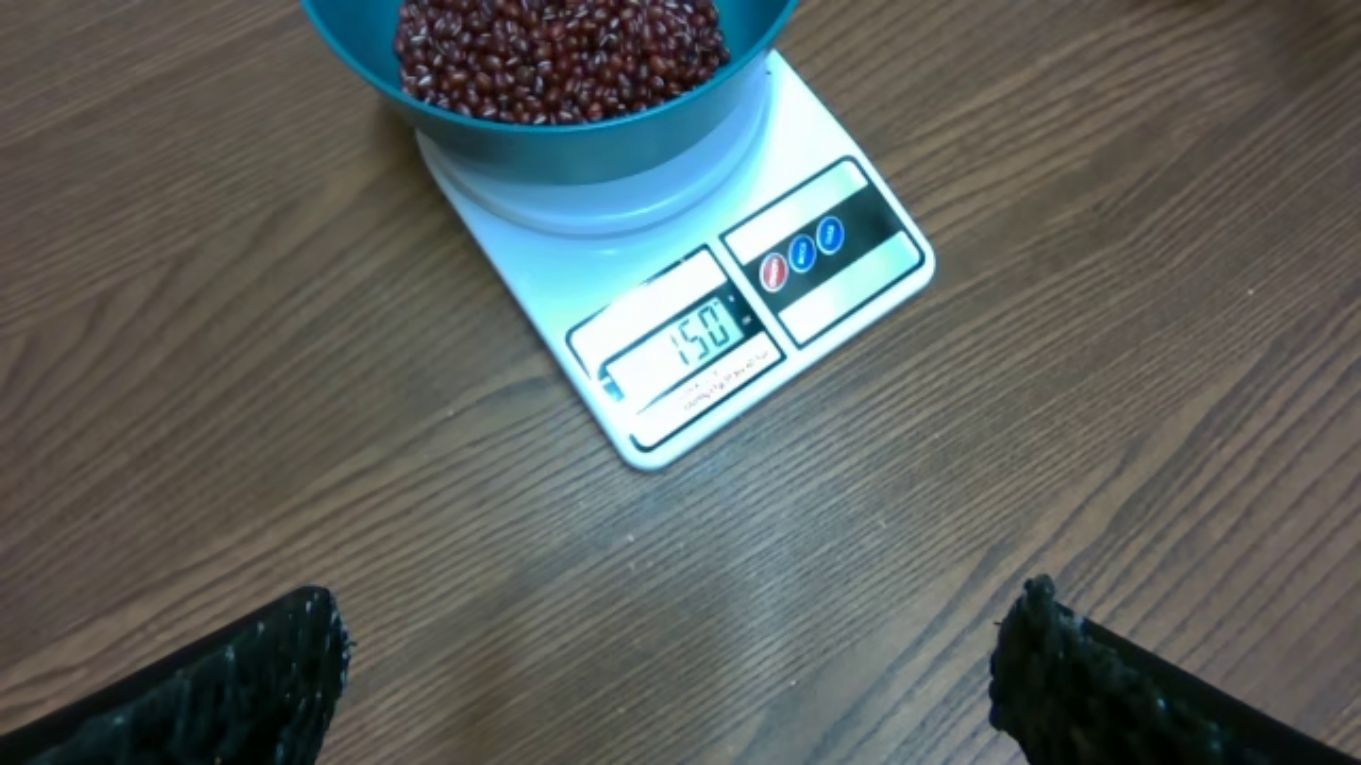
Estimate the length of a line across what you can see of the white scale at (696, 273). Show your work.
Physical size: about 15.0 cm
Edge pixels: (527, 312), (827, 111)
Apparent size = sqrt((827 - 527)^2 + (312 - 111)^2) = 361 px
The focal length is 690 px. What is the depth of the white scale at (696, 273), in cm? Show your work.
Distance from the camera = focal length * physical size / apparent size = 690 * 15.0 / 361 = 28.7 cm
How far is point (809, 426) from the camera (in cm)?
27.9
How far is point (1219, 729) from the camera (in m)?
0.061
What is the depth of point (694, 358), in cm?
26.6
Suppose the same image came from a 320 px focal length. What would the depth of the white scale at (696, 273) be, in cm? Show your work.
Distance from the camera = focal length * physical size / apparent size = 320 * 15.0 / 361 = 13.3 cm
